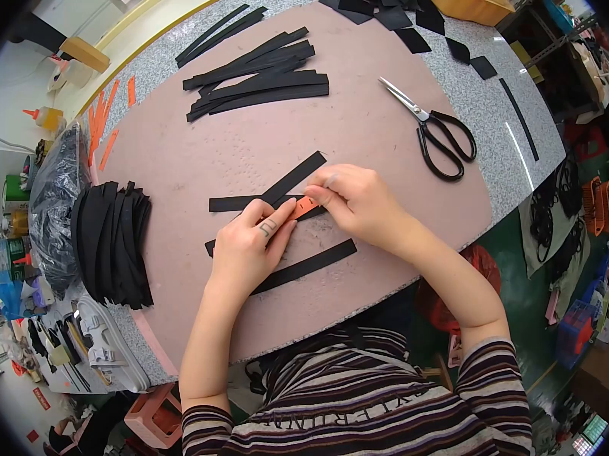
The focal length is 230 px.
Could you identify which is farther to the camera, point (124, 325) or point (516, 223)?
point (516, 223)

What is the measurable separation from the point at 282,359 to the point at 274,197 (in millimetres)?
312

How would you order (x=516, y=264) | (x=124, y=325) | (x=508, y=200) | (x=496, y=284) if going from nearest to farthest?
1. (x=508, y=200)
2. (x=124, y=325)
3. (x=496, y=284)
4. (x=516, y=264)

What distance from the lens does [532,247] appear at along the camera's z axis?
1001 millimetres

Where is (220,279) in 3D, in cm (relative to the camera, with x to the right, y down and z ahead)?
(-10.0, 6.1, 26.1)

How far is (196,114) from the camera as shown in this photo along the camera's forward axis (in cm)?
31.8

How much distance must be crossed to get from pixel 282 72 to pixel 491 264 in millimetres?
1247

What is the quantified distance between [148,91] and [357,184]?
1.452ft

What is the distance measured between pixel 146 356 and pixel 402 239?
1.729ft

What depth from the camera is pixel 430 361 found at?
1.07m

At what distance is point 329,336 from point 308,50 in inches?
19.46

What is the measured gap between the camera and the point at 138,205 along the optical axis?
308 millimetres

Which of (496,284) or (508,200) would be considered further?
(496,284)

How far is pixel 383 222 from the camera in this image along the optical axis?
0.770 feet

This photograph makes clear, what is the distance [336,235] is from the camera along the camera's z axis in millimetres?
321

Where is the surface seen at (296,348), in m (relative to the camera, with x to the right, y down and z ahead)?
(-0.016, 0.229, 0.401)

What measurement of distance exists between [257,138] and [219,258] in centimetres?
18.0

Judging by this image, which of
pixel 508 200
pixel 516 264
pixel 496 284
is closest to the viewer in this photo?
pixel 508 200

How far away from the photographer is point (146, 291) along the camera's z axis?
332 mm

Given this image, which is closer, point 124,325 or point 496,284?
point 124,325

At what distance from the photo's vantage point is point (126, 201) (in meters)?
0.30

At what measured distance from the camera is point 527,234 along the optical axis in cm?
99.3

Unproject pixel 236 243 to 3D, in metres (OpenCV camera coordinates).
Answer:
(-0.075, 0.017, 0.251)
